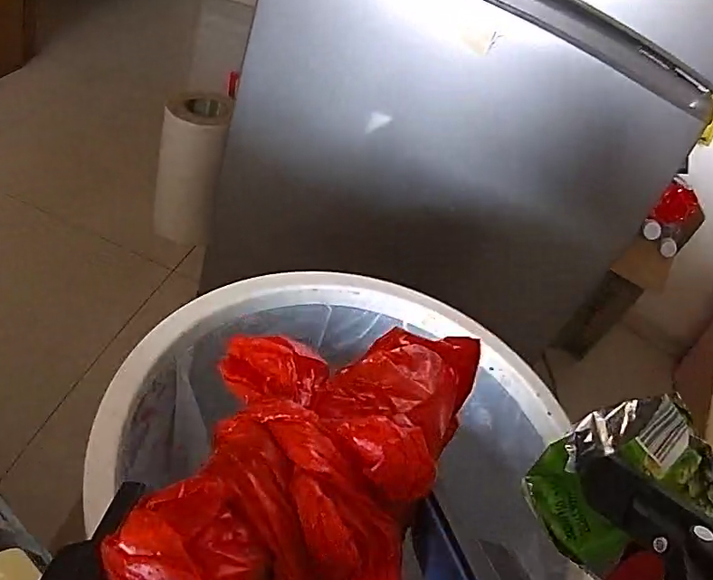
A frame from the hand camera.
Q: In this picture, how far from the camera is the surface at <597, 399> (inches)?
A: 39.6 inches.
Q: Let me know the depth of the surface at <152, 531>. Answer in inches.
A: 3.0 inches.
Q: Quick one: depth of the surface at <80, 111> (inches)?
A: 46.6 inches.
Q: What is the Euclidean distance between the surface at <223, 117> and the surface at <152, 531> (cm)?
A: 86.0 centimeters.
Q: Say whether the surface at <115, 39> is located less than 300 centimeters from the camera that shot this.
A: Yes.
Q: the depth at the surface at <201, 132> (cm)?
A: 80.4 centimeters.
